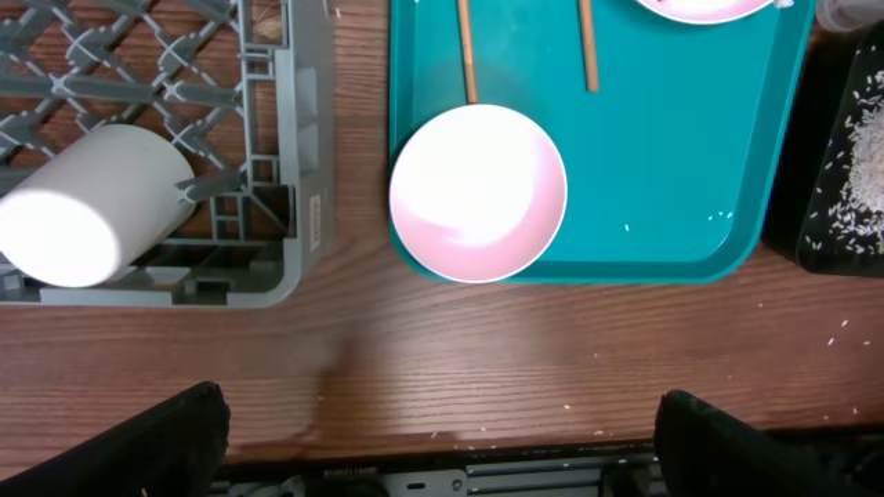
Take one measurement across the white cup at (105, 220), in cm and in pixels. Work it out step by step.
Real span ≈ 6.4 cm
Opposite edges: (54, 158), (136, 258)
Span in the image = √((136 − 54)² + (258 − 158)²) = 129 px
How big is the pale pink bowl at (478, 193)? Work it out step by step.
Real span ≈ 12.0 cm
Opposite edges: (478, 104), (478, 282)
Span in the image = 282 − 104 = 178 px
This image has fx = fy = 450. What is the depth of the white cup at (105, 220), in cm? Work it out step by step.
Distance = focal length × real span / span in the image = 450 × 6.4 / 129 = 22.3 cm
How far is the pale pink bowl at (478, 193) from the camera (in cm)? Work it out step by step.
Distance = focal length × real span / span in the image = 450 × 12.0 / 178 = 30.3 cm
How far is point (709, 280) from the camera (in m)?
0.37
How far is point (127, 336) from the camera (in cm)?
35.3
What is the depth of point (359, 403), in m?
0.39
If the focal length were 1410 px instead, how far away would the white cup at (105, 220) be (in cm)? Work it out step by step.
Distance = focal length × real span / span in the image = 1410 × 6.4 / 129 = 70.0 cm
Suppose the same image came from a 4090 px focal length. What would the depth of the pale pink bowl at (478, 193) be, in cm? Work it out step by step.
Distance = focal length × real span / span in the image = 4090 × 12.0 / 178 = 275.7 cm
